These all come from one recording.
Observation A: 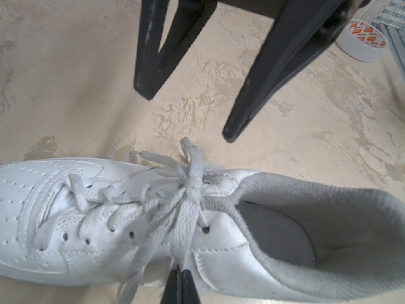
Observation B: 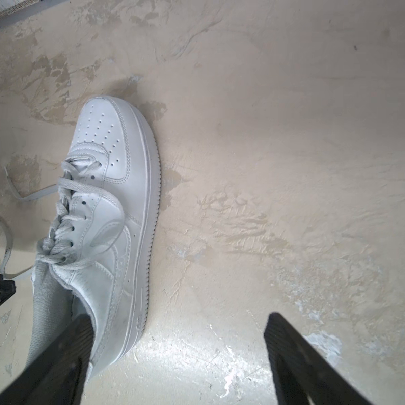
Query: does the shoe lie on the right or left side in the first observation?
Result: left
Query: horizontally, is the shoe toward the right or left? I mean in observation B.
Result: left
